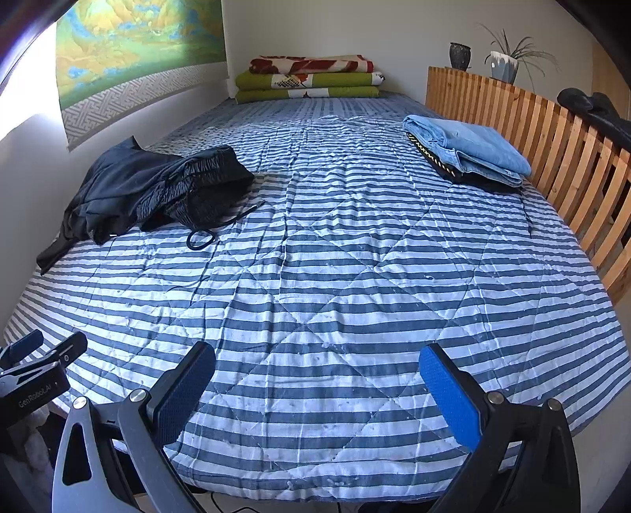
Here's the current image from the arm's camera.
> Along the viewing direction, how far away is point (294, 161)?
Point (294, 161) appears at a camera distance of 455 millimetres.
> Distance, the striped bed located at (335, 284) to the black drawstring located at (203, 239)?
The distance separating the striped bed located at (335, 284) and the black drawstring located at (203, 239) is roughly 202 millimetres.
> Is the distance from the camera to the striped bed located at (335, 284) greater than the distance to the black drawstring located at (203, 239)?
no
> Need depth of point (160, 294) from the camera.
Point (160, 294) sits 257 millimetres from the camera.
